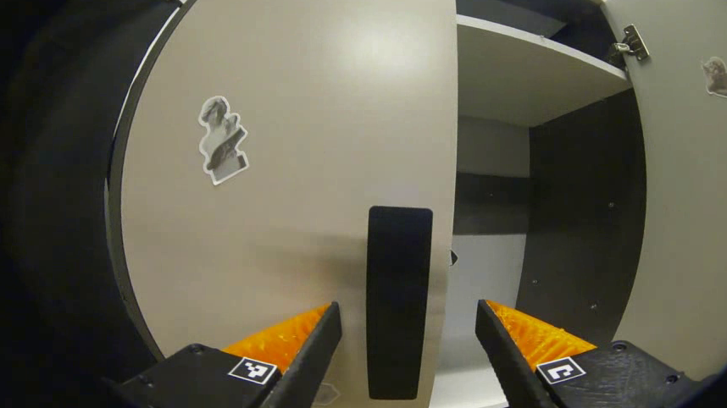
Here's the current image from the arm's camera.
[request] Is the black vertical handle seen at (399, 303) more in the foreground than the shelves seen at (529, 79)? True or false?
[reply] True
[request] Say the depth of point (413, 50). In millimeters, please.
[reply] 151 millimeters, roughly.
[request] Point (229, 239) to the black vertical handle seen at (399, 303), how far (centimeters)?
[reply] I'd say 10.8 centimeters.
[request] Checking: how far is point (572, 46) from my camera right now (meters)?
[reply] Maybe 0.240 meters.
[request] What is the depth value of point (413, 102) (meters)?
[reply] The camera is 0.151 meters from point (413, 102).
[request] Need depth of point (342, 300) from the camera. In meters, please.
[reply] Somewhere near 0.154 meters.
